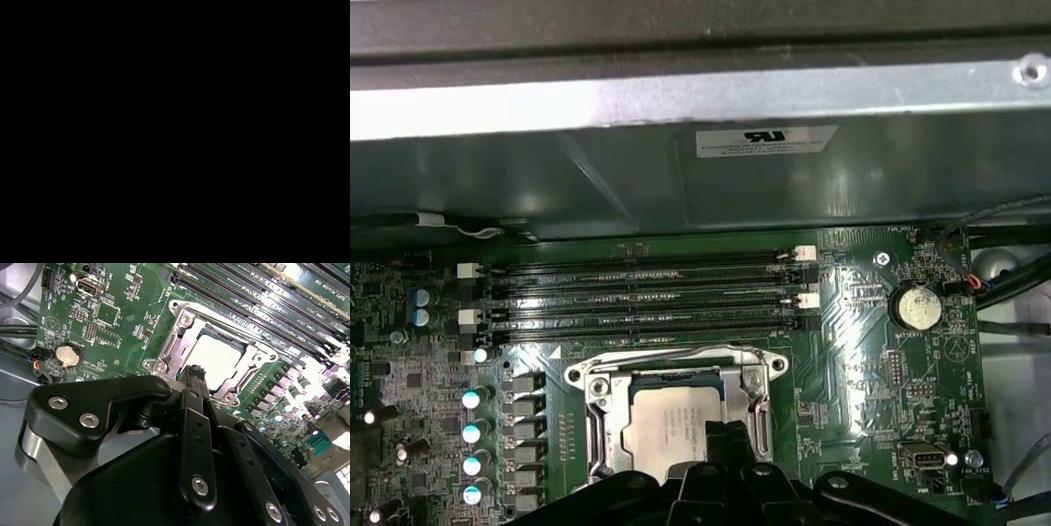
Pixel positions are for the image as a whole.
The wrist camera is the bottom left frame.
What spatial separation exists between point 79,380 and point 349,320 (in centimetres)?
23.5

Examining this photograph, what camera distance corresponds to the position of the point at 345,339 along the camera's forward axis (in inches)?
6.39

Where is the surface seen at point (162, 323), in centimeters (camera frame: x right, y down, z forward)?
(-1.0, -5.7, 17.5)

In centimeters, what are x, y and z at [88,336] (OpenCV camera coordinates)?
(-7.4, -4.8, 18.4)

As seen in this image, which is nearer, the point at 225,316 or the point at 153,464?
the point at 153,464

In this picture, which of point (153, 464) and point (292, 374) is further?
point (292, 374)

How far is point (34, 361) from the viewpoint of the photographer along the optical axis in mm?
178

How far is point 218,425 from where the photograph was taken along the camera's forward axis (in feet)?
0.349

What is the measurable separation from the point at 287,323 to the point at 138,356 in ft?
0.409

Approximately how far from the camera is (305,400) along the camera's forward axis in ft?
0.692

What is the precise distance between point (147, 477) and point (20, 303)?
8.05 inches

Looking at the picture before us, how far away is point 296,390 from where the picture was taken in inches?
8.00

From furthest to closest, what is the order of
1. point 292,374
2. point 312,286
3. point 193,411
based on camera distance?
point 292,374 > point 312,286 > point 193,411

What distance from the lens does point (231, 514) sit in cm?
6.7

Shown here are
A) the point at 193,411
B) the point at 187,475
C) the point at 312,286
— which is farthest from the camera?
the point at 312,286

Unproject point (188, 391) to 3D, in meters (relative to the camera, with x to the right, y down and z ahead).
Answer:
(0.008, -0.001, 0.120)

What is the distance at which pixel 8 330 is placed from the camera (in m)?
0.192

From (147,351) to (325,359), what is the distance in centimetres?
14.5

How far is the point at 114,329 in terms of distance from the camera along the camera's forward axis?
0.589 ft

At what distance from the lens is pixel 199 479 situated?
65 mm

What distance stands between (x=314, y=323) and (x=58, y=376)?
0.228 metres

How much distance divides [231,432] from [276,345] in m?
0.118

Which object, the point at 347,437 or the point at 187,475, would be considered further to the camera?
the point at 347,437
